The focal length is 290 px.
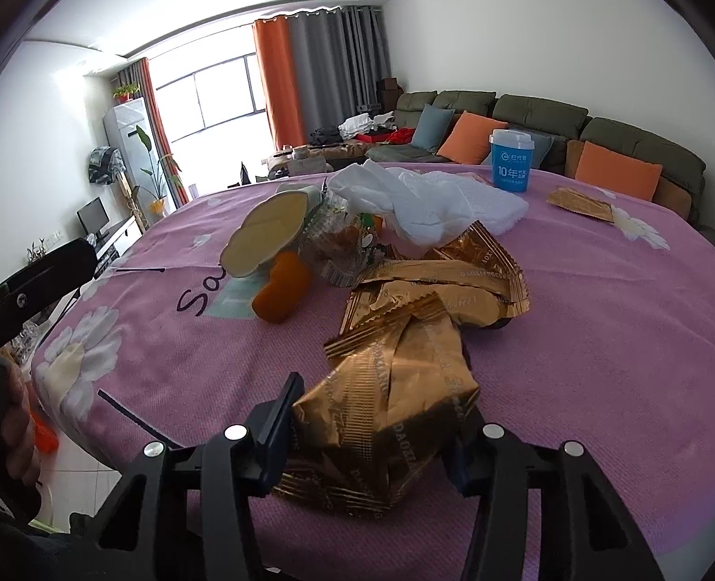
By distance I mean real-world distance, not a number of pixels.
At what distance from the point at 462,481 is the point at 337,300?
0.420 ft

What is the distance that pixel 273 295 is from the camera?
161 millimetres

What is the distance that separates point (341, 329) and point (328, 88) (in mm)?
3805

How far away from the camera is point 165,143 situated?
264.5 centimetres

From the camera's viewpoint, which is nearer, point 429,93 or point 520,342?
point 520,342

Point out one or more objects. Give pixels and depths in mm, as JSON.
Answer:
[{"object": "pink flowered cloth", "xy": [594, 311], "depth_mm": 134}]

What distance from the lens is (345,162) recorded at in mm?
2231

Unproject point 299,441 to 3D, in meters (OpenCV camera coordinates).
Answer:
(-0.019, 0.050, 0.084)

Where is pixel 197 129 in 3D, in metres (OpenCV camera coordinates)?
(-2.607, -2.671, 3.630)

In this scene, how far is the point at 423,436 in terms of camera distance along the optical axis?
76 millimetres

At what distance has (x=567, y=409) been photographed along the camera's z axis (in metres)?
0.094

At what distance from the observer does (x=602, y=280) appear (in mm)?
156

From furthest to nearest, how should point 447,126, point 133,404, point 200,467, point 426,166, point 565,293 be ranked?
point 447,126 → point 426,166 → point 565,293 → point 133,404 → point 200,467

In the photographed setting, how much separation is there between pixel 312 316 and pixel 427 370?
0.093m

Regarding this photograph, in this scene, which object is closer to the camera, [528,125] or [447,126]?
[528,125]

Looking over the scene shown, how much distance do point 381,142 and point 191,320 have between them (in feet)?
8.294

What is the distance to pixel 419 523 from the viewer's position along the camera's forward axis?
0.072 metres

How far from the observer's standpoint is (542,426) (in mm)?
91
